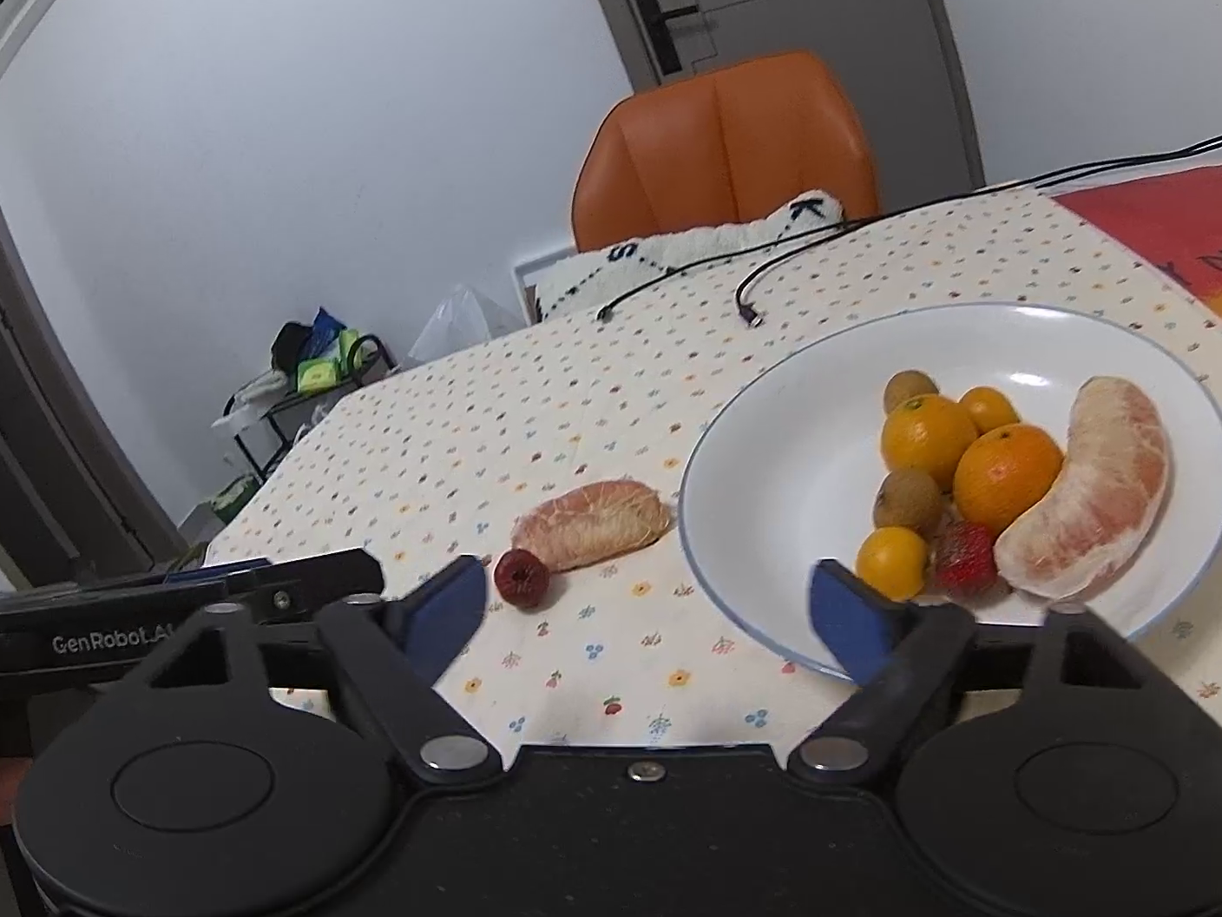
Query: Would a hand coming straight in from the right edge of the frame pass the small red fruit located at [519, 576]'s horizontal position before reaching the peeled pomelo segment located at [1097, 513]'s?
A. no
B. yes
Result: A
Query: Imagine looking back at the camera from the far side of the scene. Would the small red fruit located at [519, 576] be on your right or left compared to the peeled pomelo segment located at [1097, 513]?
A. right
B. left
Result: A
Query: Would `dist(the peeled pomelo segment located at [1097, 513]) < dist(the small red fruit located at [519, 576])` evaluate to true, with dist measured from the camera?
A. no
B. yes
Result: B
